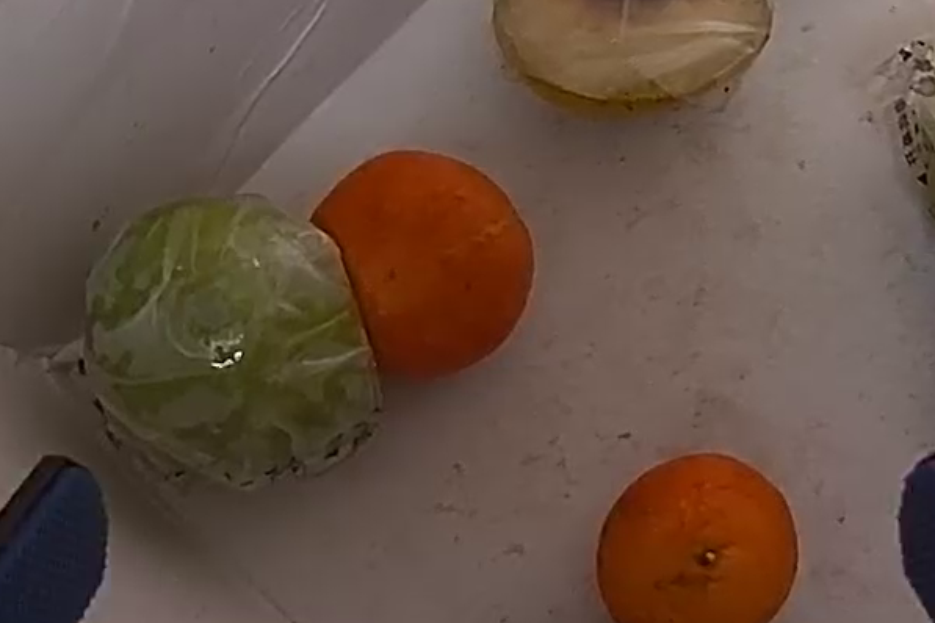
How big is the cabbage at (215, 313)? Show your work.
Real span ~ 5.3 cm
Edges: (188, 198), (257, 484)
Span in the image = sqrt((257 - 188)**2 + (484 - 198)**2) = 294 px
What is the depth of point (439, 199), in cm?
17.9
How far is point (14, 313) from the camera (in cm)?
17.3
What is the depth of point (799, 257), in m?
0.211
